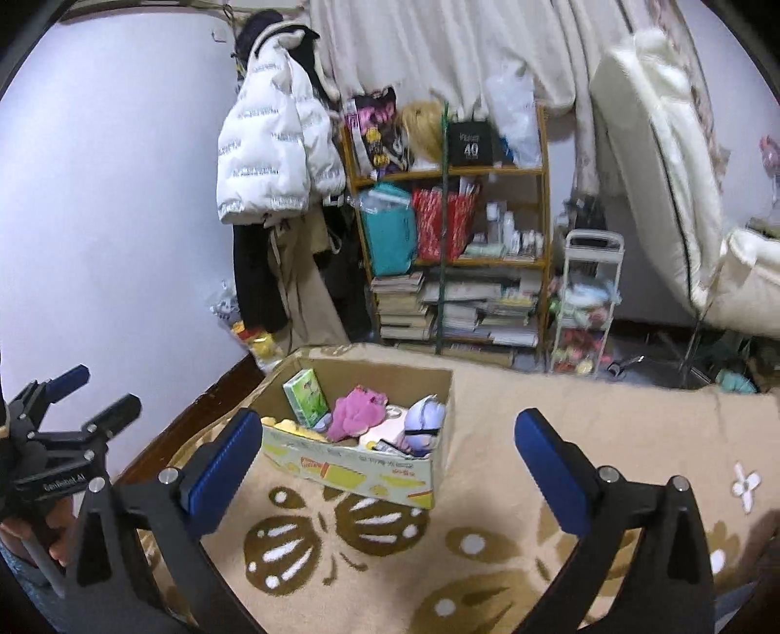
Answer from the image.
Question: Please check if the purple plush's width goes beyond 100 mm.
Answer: No

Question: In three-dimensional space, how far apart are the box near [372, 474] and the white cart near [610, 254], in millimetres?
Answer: About 837 mm apart.

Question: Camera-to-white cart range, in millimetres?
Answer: I'd say 675 mm.

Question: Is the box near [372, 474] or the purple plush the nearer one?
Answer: The box is in front.

